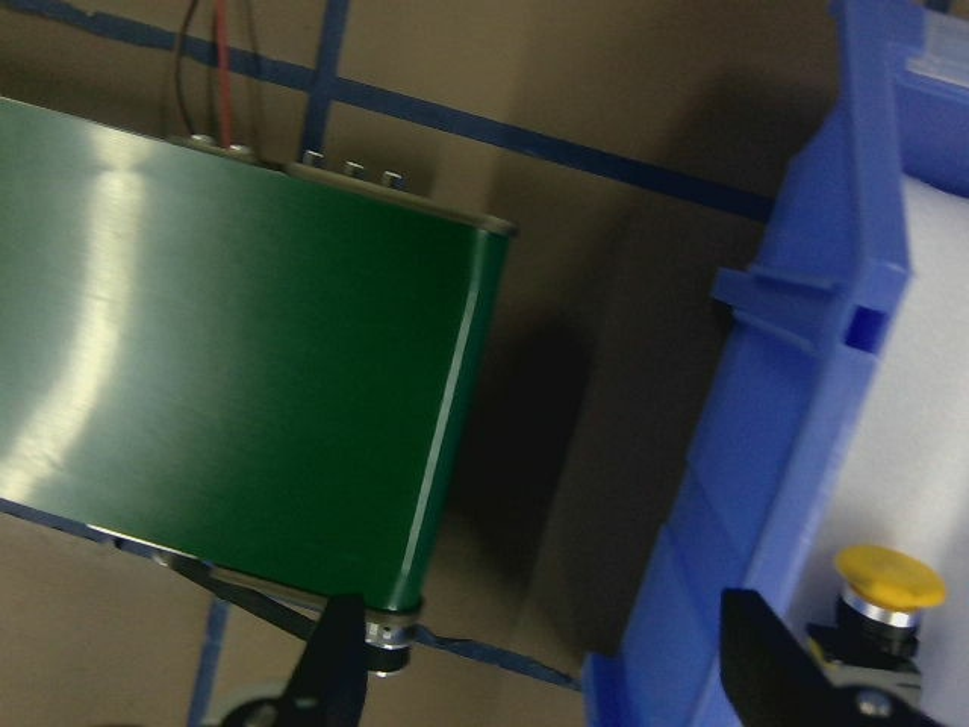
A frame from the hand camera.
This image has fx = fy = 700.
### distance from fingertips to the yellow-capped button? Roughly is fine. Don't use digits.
one hundred eighty-one millimetres

